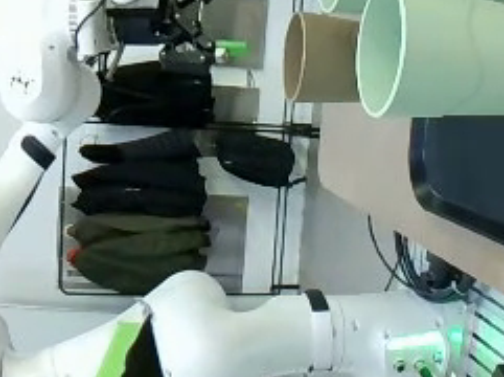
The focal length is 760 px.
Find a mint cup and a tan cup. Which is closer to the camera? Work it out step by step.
Mint cup: pixel (438, 51), depth ≈ 43.9 cm
Tan cup: pixel (323, 45), depth ≈ 66.0 cm
Comparison: 43.9 < 66.0
Closer to the camera: mint cup
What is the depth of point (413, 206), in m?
0.827
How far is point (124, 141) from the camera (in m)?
3.980
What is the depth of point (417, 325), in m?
0.998
